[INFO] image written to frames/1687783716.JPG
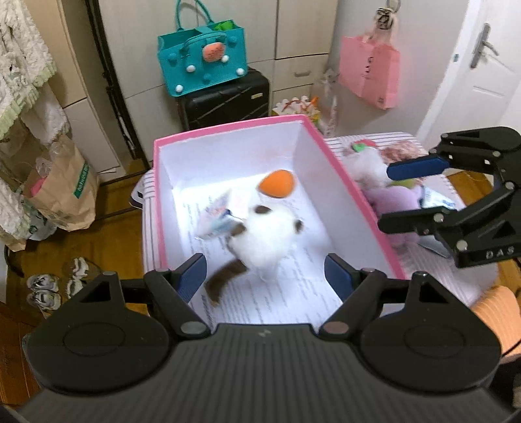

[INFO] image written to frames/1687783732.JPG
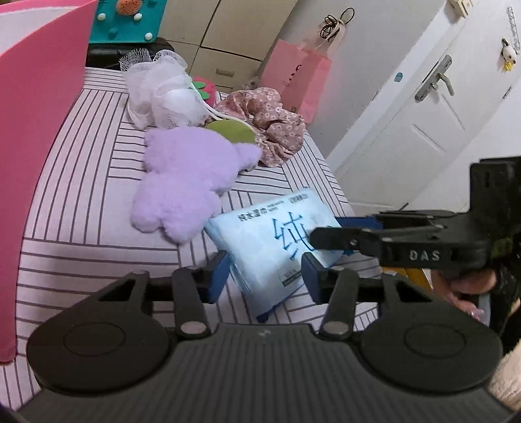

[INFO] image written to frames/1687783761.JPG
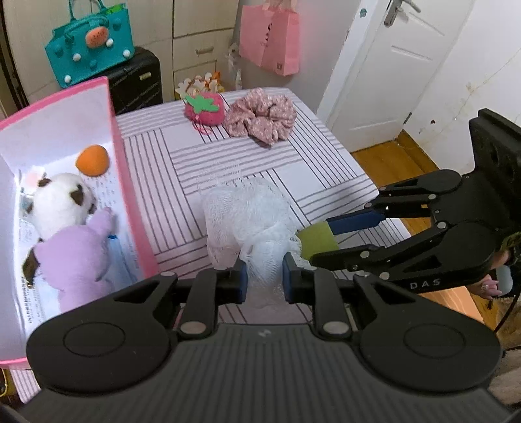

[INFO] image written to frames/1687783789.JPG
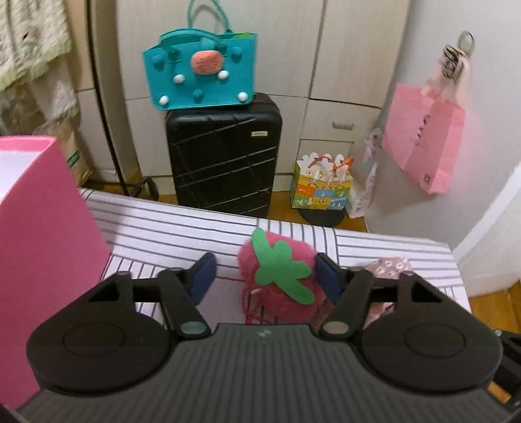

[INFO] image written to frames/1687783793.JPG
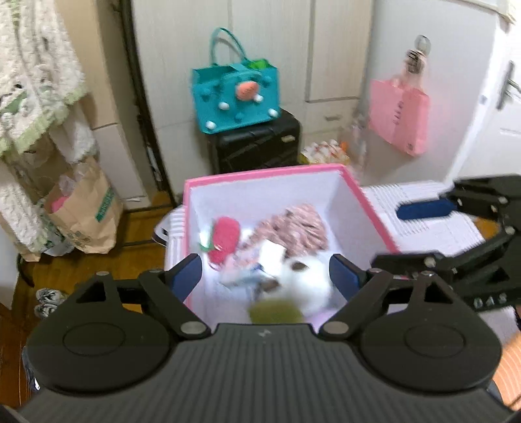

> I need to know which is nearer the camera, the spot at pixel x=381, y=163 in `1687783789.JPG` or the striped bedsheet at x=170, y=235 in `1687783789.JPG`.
striped bedsheet at x=170, y=235 in `1687783789.JPG`
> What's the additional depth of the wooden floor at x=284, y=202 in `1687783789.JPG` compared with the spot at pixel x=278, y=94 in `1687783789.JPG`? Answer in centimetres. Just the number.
31
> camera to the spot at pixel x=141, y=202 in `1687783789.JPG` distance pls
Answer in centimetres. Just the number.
21
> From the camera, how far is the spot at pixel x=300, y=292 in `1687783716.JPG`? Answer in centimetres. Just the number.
28
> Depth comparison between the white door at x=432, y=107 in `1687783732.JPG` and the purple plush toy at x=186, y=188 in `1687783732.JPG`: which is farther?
white door
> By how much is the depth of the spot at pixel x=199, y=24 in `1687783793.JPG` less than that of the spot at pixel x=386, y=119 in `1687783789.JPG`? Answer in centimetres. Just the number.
20
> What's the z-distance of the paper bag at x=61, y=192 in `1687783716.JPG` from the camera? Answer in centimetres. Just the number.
69
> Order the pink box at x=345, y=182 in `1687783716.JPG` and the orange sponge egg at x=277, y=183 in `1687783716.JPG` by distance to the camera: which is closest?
pink box
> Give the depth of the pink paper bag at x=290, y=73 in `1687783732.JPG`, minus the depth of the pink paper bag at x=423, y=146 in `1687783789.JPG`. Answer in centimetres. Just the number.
25
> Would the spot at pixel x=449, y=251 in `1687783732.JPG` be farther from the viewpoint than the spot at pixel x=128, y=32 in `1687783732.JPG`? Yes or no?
No.
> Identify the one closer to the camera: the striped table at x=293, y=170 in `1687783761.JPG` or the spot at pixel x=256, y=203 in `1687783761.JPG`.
spot at pixel x=256, y=203 in `1687783761.JPG`
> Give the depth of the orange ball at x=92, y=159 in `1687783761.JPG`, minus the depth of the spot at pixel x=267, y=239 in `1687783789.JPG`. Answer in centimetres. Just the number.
9
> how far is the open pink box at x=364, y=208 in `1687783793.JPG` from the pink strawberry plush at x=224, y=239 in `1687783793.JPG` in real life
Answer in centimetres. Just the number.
17
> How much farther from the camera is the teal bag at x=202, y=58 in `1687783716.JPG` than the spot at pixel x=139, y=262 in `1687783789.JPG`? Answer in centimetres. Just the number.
51
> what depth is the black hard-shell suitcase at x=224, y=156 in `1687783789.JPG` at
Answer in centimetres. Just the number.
72
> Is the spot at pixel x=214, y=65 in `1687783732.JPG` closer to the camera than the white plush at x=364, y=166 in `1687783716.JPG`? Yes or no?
No.
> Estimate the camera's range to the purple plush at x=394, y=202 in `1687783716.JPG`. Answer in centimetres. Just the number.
33
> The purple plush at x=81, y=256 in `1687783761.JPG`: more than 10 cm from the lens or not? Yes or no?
Yes.
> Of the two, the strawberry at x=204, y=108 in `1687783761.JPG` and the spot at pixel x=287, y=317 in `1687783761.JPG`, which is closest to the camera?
spot at pixel x=287, y=317 in `1687783761.JPG`
